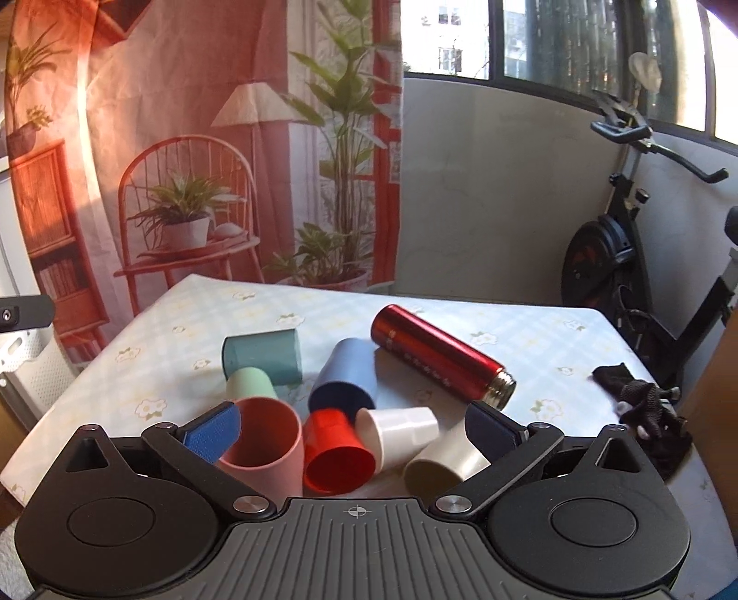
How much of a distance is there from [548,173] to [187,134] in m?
1.307

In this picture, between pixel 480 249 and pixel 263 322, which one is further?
pixel 480 249

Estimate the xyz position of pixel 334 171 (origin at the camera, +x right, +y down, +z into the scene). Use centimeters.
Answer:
(-6.7, -44.6, 94.2)

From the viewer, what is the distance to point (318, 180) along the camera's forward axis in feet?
3.077

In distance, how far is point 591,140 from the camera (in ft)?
3.382

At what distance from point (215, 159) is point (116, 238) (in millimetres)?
344

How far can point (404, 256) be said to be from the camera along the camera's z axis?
1.463 m

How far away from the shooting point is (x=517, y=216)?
128.3 centimetres

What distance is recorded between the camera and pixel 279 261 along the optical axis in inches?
40.08

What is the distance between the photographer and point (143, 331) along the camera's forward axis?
49.1cm

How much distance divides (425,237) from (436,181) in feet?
0.804

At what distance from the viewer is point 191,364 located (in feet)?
1.397

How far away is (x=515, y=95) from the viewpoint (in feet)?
3.331

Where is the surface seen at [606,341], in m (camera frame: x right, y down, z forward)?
(0.418, 0.032, 0.464)

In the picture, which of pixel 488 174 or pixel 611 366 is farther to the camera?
pixel 488 174

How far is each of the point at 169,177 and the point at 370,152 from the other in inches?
23.11

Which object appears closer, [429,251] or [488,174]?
[488,174]

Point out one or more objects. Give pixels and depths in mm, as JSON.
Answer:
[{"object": "red thermos flask", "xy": [441, 358], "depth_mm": 377}, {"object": "teal cup", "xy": [263, 357], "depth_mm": 367}, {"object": "exercise bike", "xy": [623, 259], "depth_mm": 829}, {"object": "table", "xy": [152, 323], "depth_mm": 510}, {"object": "black cloth", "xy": [646, 406], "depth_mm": 294}]
